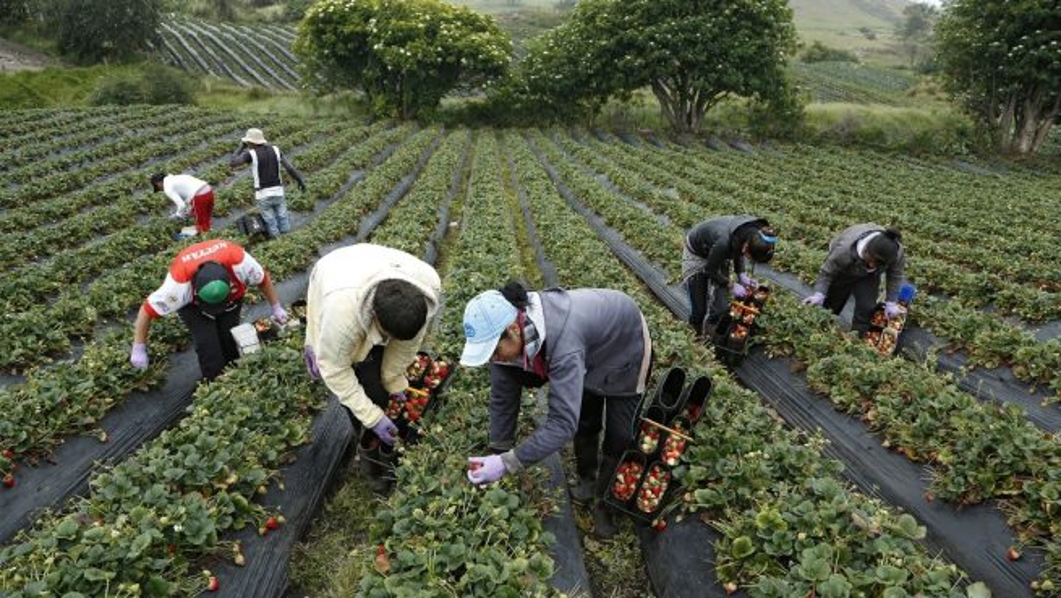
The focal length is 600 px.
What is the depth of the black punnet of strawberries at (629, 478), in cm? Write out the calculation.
Endpoints: (632, 460), (620, 501)
Physical size ≈ 29.9 cm
Size in the image = √((632 - 620)² + (501 - 460)²) = 43 px
Depth = focal length × physical size / size in the image = 600 × 29.9 / 43 = 417.2 cm
